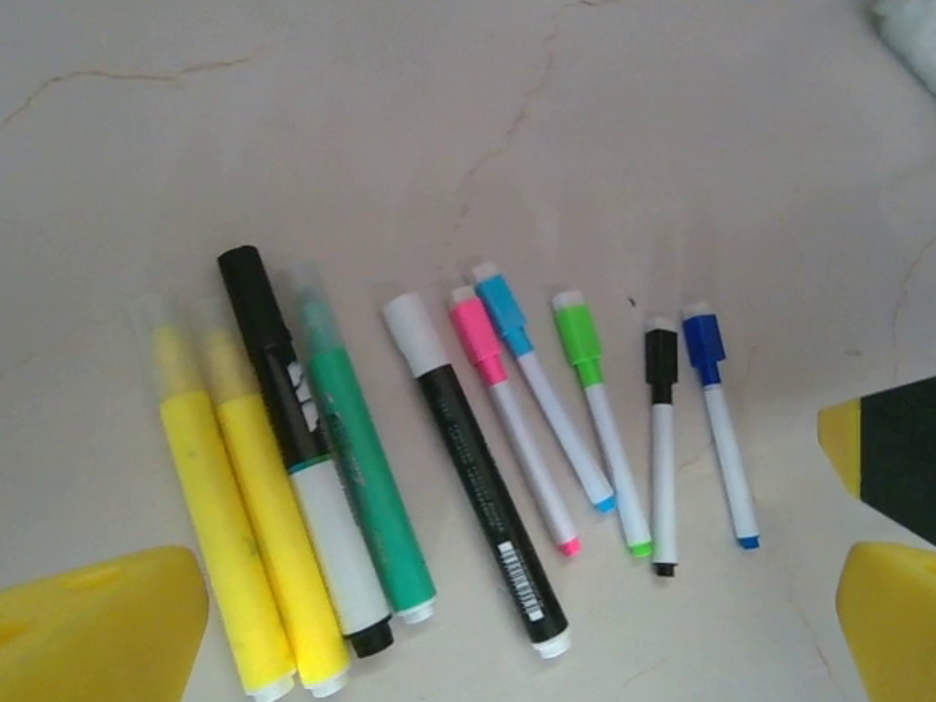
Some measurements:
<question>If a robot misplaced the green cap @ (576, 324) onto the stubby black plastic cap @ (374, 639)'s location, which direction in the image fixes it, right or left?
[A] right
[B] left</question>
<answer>A</answer>
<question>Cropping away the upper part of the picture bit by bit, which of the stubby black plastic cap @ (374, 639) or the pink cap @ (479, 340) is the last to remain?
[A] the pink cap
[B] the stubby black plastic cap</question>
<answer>B</answer>
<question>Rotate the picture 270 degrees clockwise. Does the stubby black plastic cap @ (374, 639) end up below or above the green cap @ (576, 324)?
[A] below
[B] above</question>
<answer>A</answer>
